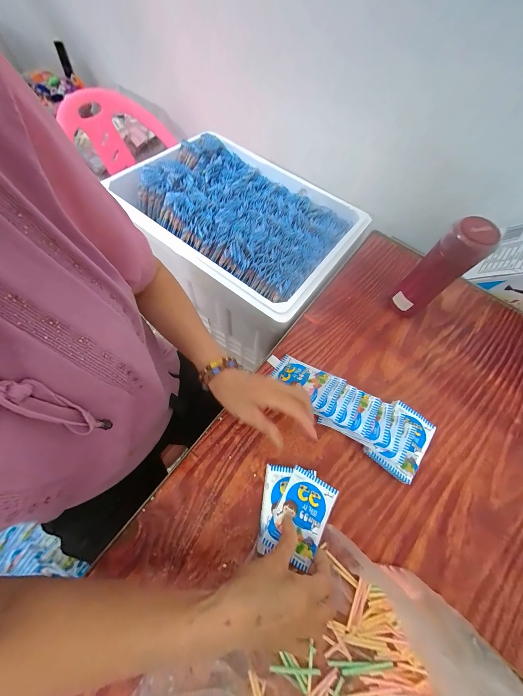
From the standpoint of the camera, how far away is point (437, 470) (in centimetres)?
37.7

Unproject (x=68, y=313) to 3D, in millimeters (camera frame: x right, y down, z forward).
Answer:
(-145, -26, 178)

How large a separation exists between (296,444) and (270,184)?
0.705 meters

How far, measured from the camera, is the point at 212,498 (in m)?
0.344

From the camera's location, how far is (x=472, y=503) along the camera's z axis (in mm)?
367

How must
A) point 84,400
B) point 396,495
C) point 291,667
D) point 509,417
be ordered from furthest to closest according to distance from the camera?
point 509,417, point 396,495, point 291,667, point 84,400

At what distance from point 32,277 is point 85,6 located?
135.6 centimetres

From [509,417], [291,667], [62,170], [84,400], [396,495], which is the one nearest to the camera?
[62,170]

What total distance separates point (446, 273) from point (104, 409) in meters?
0.510

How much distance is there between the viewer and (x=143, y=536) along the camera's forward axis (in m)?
0.320

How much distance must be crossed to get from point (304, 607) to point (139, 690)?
21.6cm

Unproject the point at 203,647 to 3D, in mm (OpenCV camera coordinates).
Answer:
(-52, 269, 213)

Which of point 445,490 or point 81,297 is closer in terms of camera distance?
point 81,297

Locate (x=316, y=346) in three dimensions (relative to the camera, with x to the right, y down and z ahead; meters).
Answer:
(0.105, -0.002, 0.452)

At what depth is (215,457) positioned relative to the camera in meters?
0.365

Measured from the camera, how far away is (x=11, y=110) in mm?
136

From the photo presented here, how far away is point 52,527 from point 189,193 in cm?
75.6

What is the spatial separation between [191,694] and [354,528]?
0.254 m

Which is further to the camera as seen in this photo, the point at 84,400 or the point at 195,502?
the point at 195,502

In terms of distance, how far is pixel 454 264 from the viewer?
1.203ft

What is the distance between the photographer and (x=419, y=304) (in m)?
0.453

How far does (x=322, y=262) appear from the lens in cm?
54.1

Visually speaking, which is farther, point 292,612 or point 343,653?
point 343,653
